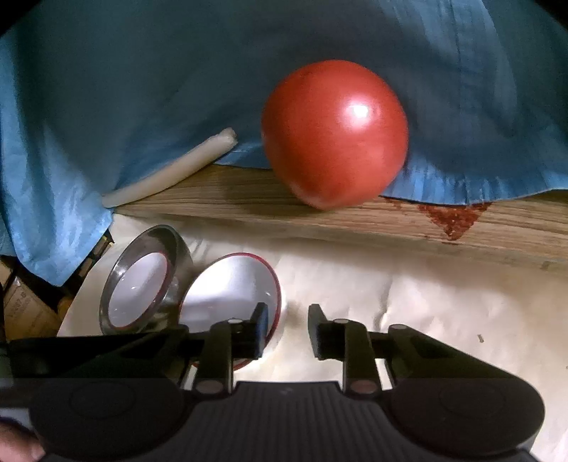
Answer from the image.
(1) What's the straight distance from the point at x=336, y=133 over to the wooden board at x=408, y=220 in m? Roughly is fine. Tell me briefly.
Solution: 0.05 metres
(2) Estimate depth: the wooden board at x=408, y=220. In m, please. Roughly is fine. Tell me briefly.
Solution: Roughly 0.11 metres.
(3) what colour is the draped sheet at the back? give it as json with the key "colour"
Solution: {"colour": "blue"}
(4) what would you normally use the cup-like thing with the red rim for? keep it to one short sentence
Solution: a cup like that is normally used for holding drinks.
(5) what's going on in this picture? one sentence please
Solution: a black gripper is reaching toward a couple of cup-like containers on a pale surface, with a shiny red round object, a wooden plank and a draped blue sheet behind them.
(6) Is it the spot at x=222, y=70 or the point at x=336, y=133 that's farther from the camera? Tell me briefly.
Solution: It would be the spot at x=222, y=70.
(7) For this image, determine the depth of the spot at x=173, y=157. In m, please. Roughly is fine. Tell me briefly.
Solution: Approximately 0.25 metres.
